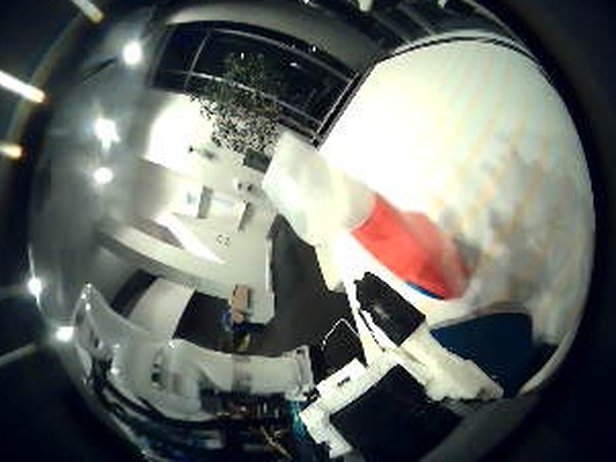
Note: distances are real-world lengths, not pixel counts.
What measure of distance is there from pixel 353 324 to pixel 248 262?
3.72 metres

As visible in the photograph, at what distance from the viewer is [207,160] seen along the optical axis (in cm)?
262.2

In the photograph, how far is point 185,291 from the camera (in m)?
3.60

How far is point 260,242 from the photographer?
4.09m

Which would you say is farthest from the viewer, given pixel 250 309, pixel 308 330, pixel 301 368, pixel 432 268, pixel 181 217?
pixel 181 217

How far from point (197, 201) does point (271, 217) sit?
6.064 ft

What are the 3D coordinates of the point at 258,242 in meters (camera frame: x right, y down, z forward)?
(-1.306, 0.301, 4.079)

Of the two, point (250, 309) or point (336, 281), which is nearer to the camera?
point (336, 281)

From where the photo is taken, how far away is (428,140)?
27.9 centimetres

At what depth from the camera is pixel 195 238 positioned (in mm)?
3654

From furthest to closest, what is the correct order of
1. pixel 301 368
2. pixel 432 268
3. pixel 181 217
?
1. pixel 181 217
2. pixel 301 368
3. pixel 432 268

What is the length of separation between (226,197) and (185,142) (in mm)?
1532

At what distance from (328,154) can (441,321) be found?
92.7 centimetres

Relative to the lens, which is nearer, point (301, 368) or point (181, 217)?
point (301, 368)

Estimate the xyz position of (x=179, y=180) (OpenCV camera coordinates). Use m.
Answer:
(-2.928, -1.127, 2.827)

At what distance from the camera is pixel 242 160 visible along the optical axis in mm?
2794

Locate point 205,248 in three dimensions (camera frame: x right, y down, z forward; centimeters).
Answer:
(-278.9, 48.0, 382.0)

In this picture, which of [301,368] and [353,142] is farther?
[353,142]

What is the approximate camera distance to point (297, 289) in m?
2.05

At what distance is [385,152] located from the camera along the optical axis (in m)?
0.42

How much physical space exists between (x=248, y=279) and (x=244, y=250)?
1295 mm

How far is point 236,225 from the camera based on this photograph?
150.52 inches

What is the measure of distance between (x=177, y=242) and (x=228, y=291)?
2416 millimetres
